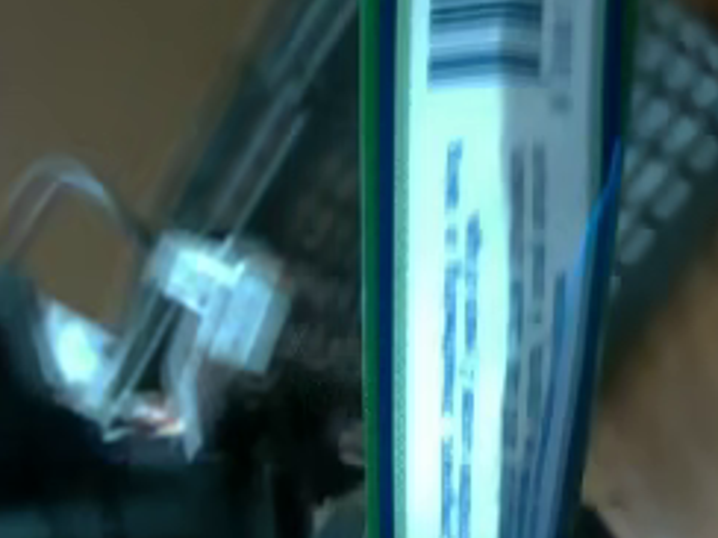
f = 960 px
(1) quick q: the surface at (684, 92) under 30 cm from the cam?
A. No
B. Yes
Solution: A
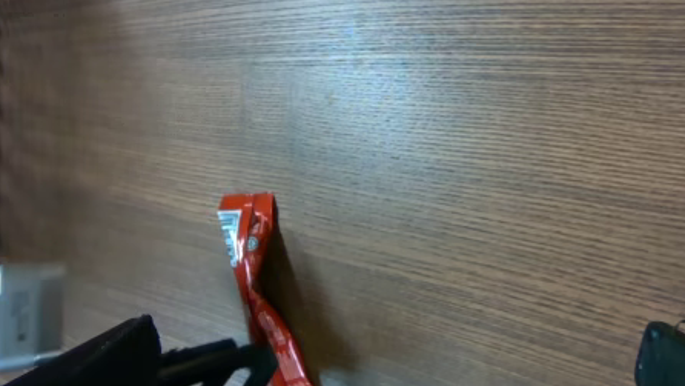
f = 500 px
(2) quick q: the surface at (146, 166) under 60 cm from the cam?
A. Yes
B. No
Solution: A
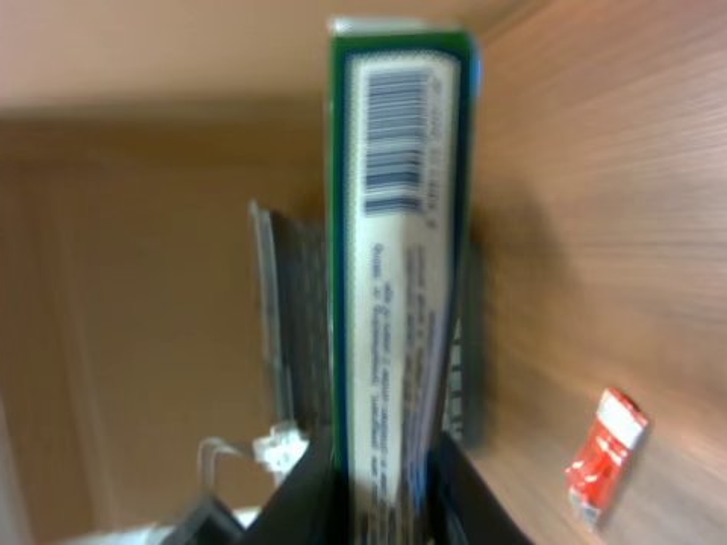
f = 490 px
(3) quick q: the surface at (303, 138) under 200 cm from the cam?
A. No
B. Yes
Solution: B
